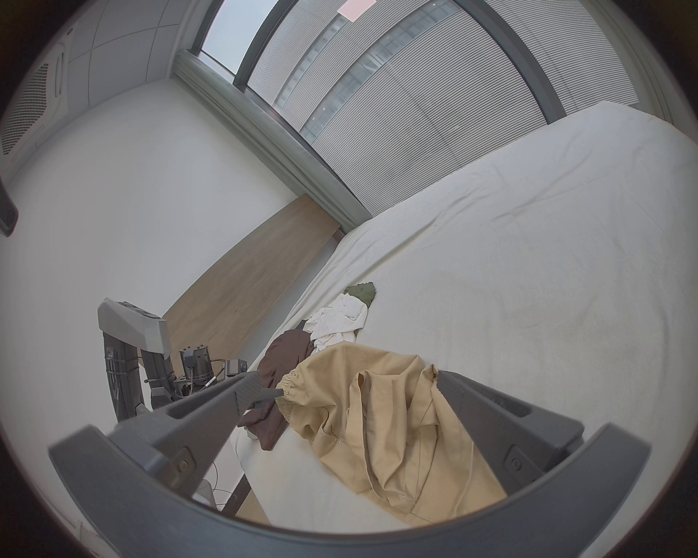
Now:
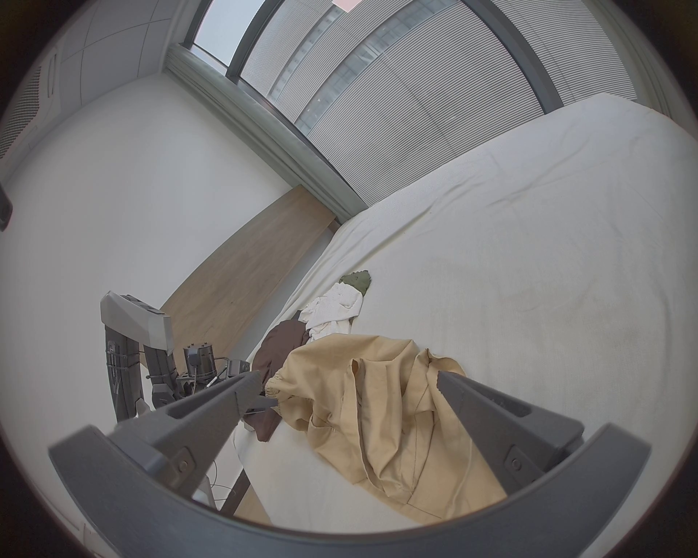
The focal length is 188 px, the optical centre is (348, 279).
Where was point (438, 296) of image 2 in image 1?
[443, 310]
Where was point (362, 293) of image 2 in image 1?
[367, 305]
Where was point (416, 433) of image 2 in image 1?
[420, 446]
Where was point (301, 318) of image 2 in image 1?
[306, 328]
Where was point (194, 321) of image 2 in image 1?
[198, 327]
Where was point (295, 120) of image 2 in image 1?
[300, 129]
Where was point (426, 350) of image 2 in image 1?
[432, 365]
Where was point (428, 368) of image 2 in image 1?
[433, 383]
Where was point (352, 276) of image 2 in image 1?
[356, 287]
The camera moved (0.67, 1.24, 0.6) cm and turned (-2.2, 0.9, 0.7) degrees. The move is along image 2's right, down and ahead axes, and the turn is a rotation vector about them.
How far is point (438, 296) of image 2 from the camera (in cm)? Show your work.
In image 1: (443, 310)
Lens distortion: too large to triangulate
Depth by eye ≈ 32.2 cm
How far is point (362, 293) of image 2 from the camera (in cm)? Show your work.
In image 1: (367, 305)
Lens distortion: small
Corrected for the turn = (367, 305) rotated by (2.2, -0.9, -0.7) degrees = (364, 297)
Shift in y = 297 - 293 = 4 px, too small to triangulate
Depth by eye ≈ 51.6 cm
